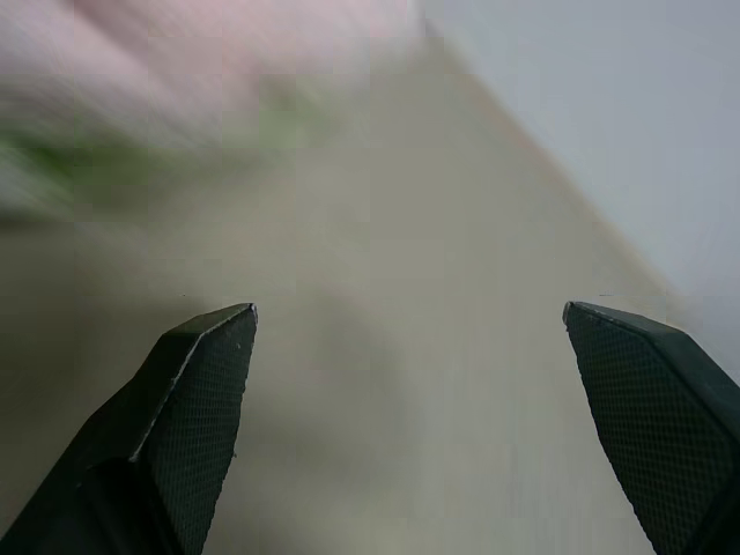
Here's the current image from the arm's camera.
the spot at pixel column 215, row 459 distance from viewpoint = 7.9 cm
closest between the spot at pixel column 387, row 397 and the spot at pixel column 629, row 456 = the spot at pixel column 629, row 456
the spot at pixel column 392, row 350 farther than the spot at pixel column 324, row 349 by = 3.0 cm
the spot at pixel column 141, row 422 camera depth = 6.1 cm
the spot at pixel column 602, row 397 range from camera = 8.7 cm
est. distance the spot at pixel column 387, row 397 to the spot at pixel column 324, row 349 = 3.1 cm
